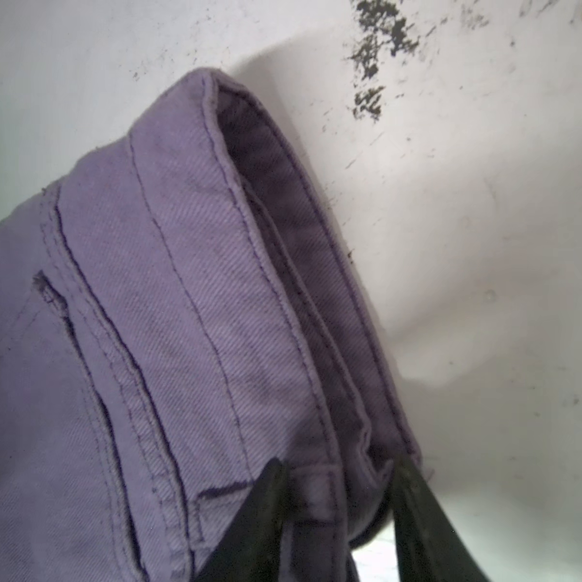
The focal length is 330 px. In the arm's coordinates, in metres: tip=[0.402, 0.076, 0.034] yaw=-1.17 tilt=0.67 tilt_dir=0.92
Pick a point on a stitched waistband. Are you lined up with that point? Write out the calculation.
Stitched waistband: pixel (279, 302)
Going straight down, the gripper lands at: (340, 474)
Offset right in the picture: about -0.014 m
Offset up in the picture: about 0.045 m
Picture right, in the arm's axes = (cos(yaw), sin(yaw)) = (cos(-1.17), sin(-1.17)) = (0.390, -0.921)
Picture up, in the arm's axes = (-sin(yaw), cos(yaw)) = (0.921, 0.390)
Move = offset right * picture right + offset up * picture up = -0.014 * (0.390, -0.921) + 0.045 * (0.921, 0.390) = (0.036, 0.030) m
Target = tip + move = (0.402, 0.076) + (0.036, 0.030) = (0.438, 0.106) m
Length of the move = sqrt(0.036^2 + 0.030^2) = 0.047 m
Lined up (within 0.02 m)? 0.047 >= 0.02, so no
